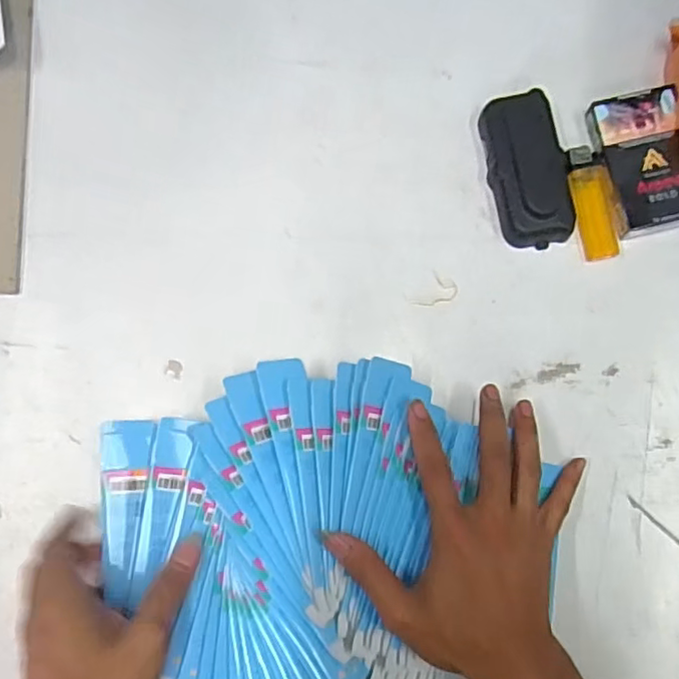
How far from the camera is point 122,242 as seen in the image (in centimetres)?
46.5

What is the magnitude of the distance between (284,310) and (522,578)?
0.789 ft

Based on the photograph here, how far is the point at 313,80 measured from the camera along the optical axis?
18.77 inches

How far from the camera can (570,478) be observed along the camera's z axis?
0.393 metres

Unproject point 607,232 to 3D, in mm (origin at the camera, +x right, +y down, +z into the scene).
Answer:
(190, -74, 431)

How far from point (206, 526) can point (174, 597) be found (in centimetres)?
5.4

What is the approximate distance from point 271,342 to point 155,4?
26.9cm

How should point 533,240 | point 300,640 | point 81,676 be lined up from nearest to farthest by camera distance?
1. point 81,676
2. point 300,640
3. point 533,240

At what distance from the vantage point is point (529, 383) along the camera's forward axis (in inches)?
16.52

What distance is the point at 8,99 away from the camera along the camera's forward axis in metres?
0.482

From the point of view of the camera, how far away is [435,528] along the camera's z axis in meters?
0.356

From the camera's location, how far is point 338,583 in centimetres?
36.8

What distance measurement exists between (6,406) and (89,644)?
19.2cm

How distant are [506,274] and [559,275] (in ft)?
0.125

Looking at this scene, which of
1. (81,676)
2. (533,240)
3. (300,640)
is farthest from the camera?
(533,240)

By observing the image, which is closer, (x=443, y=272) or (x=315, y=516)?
(x=315, y=516)

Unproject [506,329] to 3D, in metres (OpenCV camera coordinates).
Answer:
(0.119, -0.006, 0.429)

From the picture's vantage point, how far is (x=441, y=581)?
34.4 cm

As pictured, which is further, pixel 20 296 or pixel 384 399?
pixel 20 296

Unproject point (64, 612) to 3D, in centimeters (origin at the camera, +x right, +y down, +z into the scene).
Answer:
(-14.9, 14.9, 33.0)

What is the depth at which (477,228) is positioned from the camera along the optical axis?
44.2 cm

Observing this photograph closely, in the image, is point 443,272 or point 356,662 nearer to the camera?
point 356,662

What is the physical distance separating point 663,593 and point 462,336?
0.726 feet
